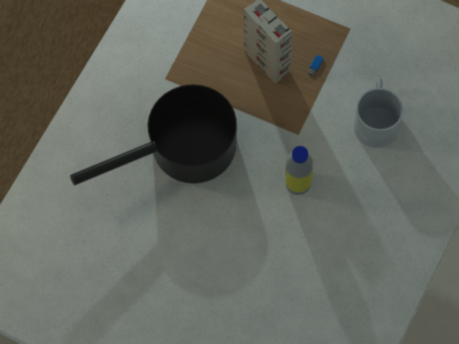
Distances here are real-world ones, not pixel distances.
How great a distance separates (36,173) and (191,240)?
0.333m

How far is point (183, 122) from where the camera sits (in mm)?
2807

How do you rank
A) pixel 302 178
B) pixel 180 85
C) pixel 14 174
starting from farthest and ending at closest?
pixel 14 174
pixel 180 85
pixel 302 178

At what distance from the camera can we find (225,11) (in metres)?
2.900

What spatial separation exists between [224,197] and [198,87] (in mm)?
217

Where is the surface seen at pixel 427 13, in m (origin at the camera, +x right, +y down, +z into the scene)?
(0.401, -0.320, 2.890)

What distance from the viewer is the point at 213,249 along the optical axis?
2.713m

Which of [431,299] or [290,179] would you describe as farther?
[431,299]

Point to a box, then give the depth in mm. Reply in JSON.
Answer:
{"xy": [267, 40], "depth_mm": 2702}

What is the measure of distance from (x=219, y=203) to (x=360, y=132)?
304 millimetres

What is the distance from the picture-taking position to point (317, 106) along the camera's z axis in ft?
9.247

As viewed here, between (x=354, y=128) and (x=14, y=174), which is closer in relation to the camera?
(x=354, y=128)

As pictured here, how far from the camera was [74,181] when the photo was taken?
2639mm

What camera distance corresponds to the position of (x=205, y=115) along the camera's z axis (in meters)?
2.811

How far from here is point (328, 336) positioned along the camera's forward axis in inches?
104.13

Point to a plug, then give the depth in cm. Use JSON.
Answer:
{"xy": [315, 64], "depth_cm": 284.2}

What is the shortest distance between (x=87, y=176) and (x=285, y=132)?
16.28 inches

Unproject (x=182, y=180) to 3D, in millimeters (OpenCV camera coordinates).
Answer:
(-91, 17, 2758)

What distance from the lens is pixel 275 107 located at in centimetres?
281.9
